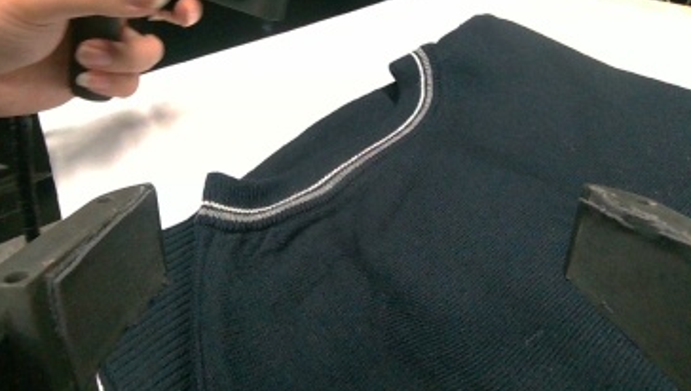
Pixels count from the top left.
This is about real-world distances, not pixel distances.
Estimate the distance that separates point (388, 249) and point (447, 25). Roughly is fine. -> Around 28 centimeters, point to point.
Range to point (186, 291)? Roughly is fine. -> 17 centimeters or so.
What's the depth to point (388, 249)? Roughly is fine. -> It's about 18 centimeters away.
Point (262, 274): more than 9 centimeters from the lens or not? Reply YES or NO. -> YES
